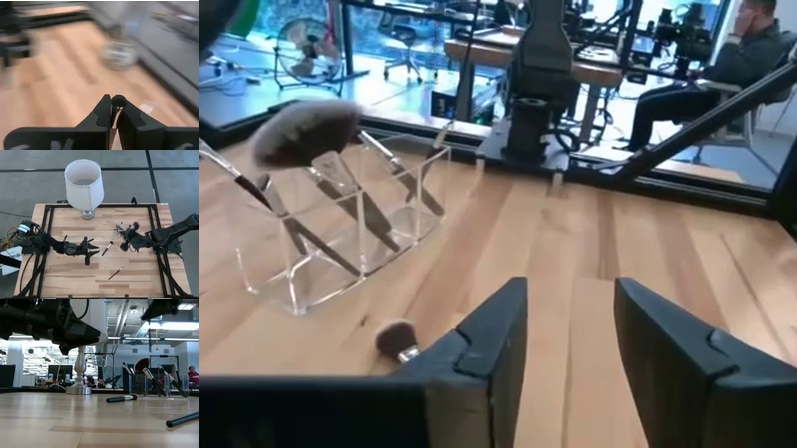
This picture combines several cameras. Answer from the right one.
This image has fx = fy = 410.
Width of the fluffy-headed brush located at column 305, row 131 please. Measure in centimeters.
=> About 4.4 cm.
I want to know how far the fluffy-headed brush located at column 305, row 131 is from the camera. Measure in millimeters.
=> About 262 mm.
